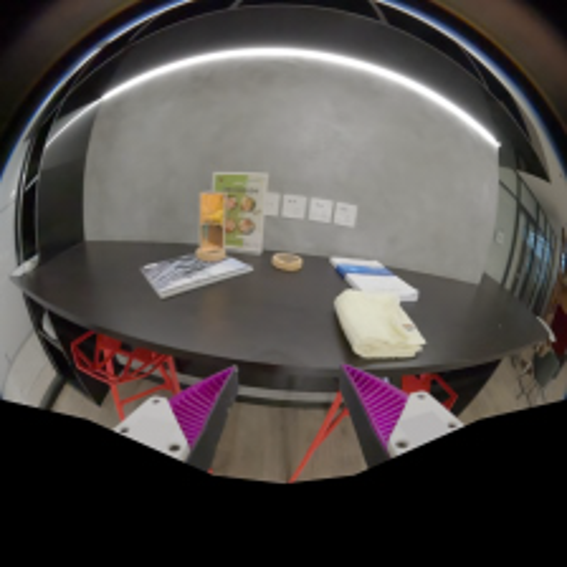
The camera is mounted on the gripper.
(1) How much further from the lens than pixel column 345, row 282 is pixel column 456, row 373?
(A) 12.4 inches (B) 21.4 inches (C) 37.2 inches (D) 7.1 inches
Solution: (B)
(2) Depth of pixel column 289, row 327 from the viewer?
(A) 11.4 inches (B) 7.3 inches (C) 17.6 inches (D) 27.3 inches
Solution: (C)
(3) I'm wondering how far pixel column 160, row 137 is from pixel column 345, row 282.
(A) 24.5 inches (B) 37.8 inches
Solution: (B)
(4) How far does the camera sit from pixel column 178, row 355?
(A) 7.2 inches (B) 13.9 inches
Solution: (B)
(5) Which sits further from the lens, pixel column 160, row 137 or pixel column 208, row 289?
(A) pixel column 208, row 289 (B) pixel column 160, row 137
Solution: (B)
